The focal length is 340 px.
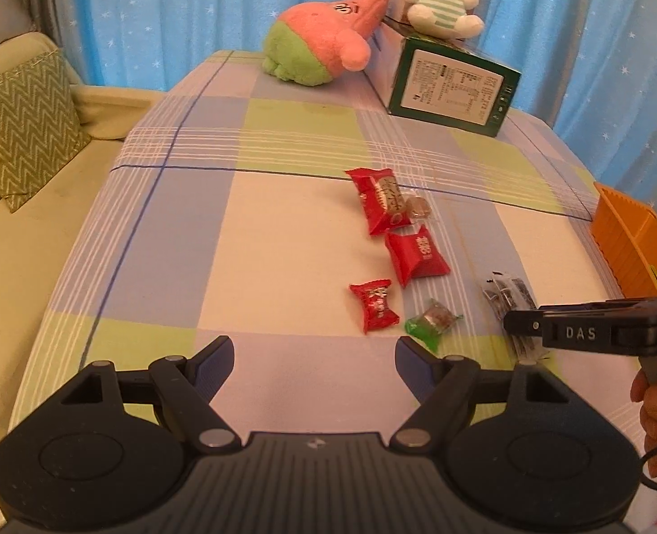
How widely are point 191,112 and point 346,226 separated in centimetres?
26.6

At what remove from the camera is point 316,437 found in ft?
0.20

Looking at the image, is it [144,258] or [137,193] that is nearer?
[144,258]

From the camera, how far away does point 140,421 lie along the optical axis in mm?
59

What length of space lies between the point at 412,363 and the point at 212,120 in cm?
37.4

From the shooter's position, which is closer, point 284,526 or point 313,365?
point 284,526

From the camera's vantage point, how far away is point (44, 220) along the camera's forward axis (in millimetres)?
633

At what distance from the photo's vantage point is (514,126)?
56.3 cm

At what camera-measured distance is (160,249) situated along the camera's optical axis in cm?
24.4

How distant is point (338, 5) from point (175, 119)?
1.121 feet

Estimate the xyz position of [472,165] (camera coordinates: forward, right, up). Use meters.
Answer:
(0.408, 0.195, 0.135)

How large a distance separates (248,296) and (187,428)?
0.575ft

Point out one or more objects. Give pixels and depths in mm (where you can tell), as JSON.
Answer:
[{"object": "red bar wrapper", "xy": [380, 198], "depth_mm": 281}, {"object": "white plush", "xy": [438, 6], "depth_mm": 347}, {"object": "small red candy", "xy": [375, 305], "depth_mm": 228}, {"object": "zigzag cushion", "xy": [19, 125]}, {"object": "small brown candy", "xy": [419, 207], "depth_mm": 316}, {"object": "red pillow packet", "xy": [416, 255], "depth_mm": 249}]

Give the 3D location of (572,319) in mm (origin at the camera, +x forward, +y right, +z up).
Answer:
(155, 141, -31)

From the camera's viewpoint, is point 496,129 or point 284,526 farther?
point 496,129

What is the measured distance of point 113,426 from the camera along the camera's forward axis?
0.06 m

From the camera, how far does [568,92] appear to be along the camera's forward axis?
0.63 meters

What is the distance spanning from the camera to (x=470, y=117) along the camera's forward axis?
0.46 meters
